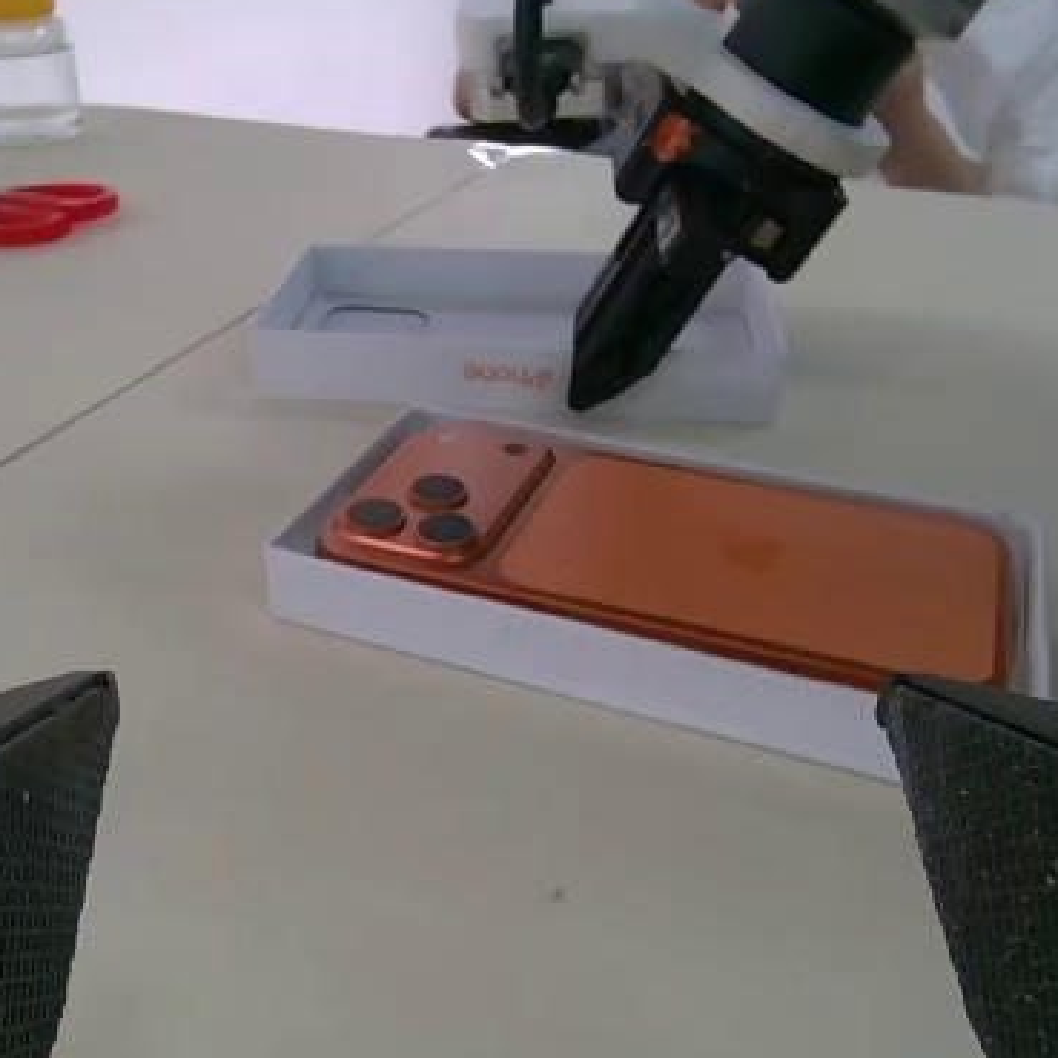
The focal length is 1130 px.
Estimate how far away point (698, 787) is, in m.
0.234
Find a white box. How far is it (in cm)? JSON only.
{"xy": [807, 718], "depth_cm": 23.7}
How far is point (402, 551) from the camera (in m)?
0.276
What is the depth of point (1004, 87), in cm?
94.0
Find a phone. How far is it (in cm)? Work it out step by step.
Position in the image: (812, 583)
Edge pixels: (349, 493), (1014, 622)
Apparent size = sqrt((1014 - 349)^2 + (622 - 493)^2) = 677 px
True size: about 16.0 cm
Distance from the camera = focal length * true size / apparent size = 1130 * 16.0 / 677 = 26.7 cm
